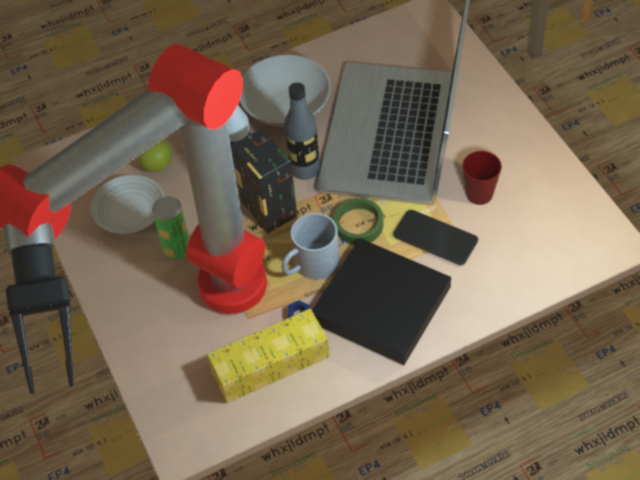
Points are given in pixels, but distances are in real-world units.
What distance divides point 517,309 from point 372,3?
6.396ft

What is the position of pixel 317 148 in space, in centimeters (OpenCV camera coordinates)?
(-0.5, -17.6, 231.9)

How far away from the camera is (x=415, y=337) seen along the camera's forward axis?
6.895 ft

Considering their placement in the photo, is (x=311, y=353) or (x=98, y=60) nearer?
(x=311, y=353)

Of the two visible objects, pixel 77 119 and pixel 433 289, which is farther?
pixel 77 119

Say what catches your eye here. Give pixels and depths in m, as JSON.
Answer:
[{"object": "cup", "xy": [481, 176], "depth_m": 2.315}, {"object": "can", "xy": [171, 227], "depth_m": 2.183}]

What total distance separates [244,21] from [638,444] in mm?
1829

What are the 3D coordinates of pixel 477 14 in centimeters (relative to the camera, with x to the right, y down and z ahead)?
(50.1, -71.7, 383.6)

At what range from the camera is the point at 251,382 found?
2071 millimetres

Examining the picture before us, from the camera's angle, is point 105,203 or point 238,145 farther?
point 105,203

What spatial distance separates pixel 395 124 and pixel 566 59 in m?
1.460

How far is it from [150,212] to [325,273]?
0.376 metres

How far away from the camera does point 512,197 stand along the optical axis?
7.583 ft

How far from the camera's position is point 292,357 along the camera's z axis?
207.0cm

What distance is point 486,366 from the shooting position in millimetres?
3100

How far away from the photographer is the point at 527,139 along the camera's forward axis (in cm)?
239.2

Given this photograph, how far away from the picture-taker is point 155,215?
2168 millimetres

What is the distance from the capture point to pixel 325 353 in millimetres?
2112
